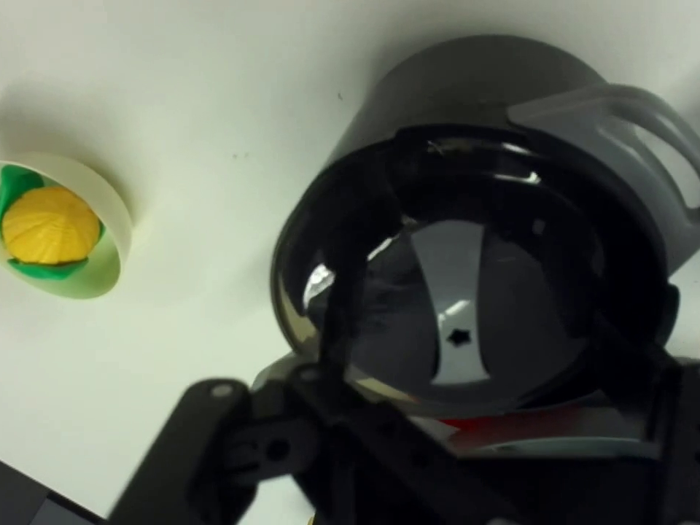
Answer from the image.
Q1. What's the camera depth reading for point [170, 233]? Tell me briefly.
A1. In this image, the depth of point [170, 233] is roughly 290 millimeters.

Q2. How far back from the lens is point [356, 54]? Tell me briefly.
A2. Measured from the camera, point [356, 54] is 207 millimeters away.

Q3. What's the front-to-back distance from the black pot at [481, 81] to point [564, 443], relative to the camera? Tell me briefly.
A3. The front-to-back separation from the black pot at [481, 81] back to point [564, 443] is 102 millimeters.

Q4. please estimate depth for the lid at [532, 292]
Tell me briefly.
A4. Looking through the camera, the lid at [532, 292] is about 142 millimeters away.

